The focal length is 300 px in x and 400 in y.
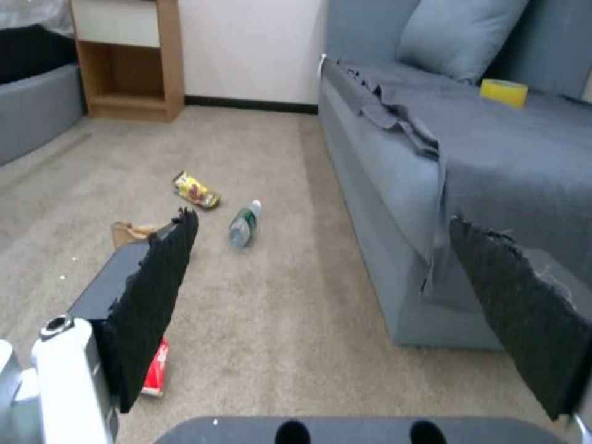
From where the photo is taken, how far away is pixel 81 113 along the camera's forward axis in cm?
145.8

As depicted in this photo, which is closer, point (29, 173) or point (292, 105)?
point (29, 173)

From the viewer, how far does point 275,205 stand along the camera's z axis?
3.337 ft

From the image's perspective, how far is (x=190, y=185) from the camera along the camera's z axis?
3.341 ft

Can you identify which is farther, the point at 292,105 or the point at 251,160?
the point at 292,105

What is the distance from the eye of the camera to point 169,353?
0.57 m

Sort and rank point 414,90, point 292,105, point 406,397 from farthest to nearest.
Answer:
point 292,105, point 414,90, point 406,397

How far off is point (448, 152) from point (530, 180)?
4.94 inches

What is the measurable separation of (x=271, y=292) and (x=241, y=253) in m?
0.14

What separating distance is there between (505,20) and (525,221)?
84.9cm

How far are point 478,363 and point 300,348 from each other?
365 mm

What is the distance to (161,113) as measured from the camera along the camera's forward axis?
5.072 ft

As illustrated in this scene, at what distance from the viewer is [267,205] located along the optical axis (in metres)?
1.01

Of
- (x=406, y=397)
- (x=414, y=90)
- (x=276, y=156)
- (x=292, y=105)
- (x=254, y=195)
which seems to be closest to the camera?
(x=406, y=397)

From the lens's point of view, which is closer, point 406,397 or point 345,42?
point 406,397

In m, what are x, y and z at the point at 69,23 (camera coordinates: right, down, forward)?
(-1.073, -0.709, 1.409)

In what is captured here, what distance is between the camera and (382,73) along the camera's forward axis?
1034 mm

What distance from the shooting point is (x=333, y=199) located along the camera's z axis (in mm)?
1082

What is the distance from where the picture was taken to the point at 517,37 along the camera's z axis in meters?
1.10

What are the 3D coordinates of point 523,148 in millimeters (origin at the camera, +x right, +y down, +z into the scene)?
(396, -98, 519)

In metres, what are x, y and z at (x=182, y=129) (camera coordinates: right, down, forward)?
(-0.567, -0.351, 1.494)

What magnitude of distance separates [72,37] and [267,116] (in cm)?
98.8

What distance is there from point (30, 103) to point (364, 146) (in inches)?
49.42
